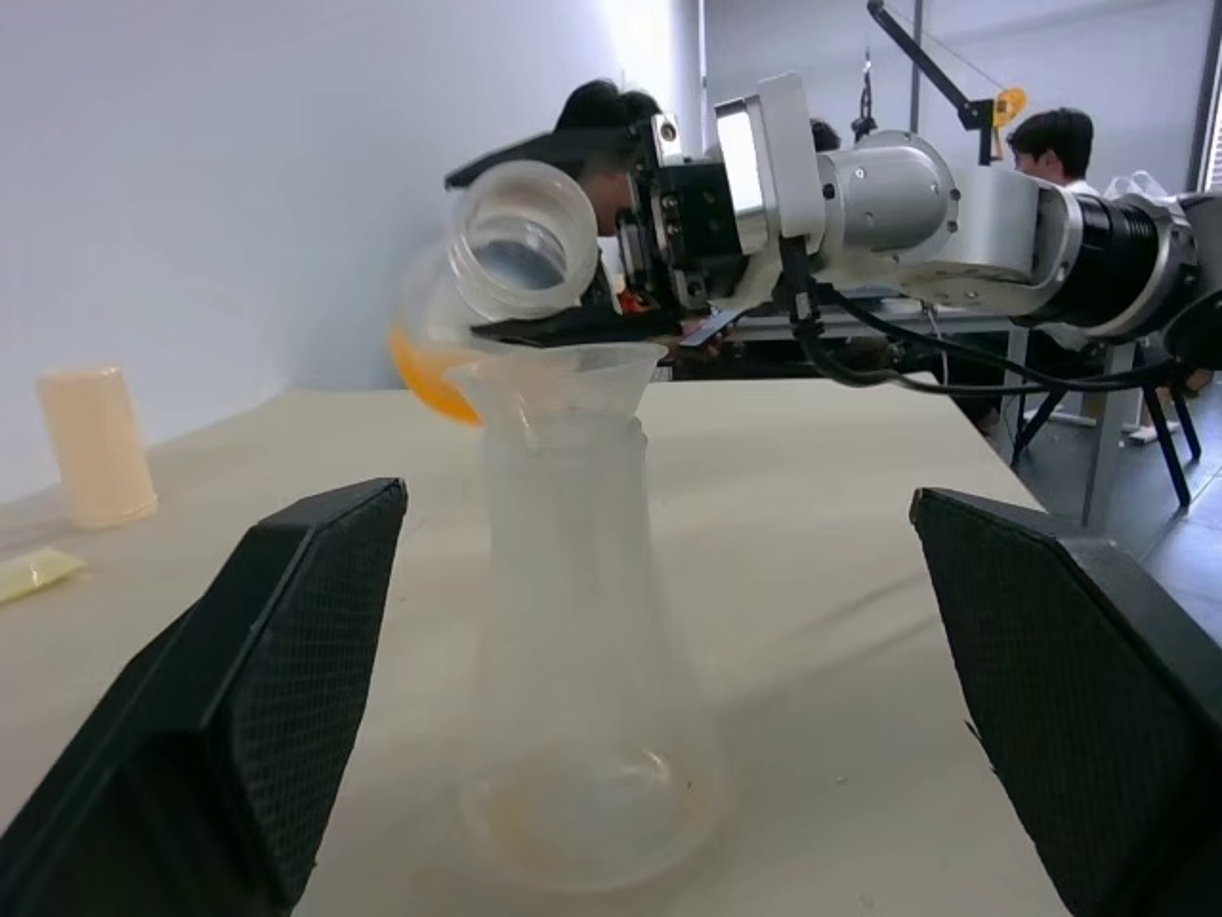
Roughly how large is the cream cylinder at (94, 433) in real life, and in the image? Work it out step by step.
Real size ≈ 10.8 cm
Edges: (80, 372), (116, 524)
Size in the image = √((116 - 80)² + (524 - 372)²) = 156 px
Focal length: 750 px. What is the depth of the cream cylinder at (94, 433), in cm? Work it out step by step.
Depth = focal length × real size / size in the image = 750 × 10.8 / 156 = 51.9 cm
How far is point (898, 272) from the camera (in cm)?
30.7
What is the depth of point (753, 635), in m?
0.321
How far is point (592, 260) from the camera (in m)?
0.259
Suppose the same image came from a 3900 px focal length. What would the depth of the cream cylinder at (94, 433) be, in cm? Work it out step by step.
Depth = focal length × real size / size in the image = 3900 × 10.8 / 156 = 270.0 cm
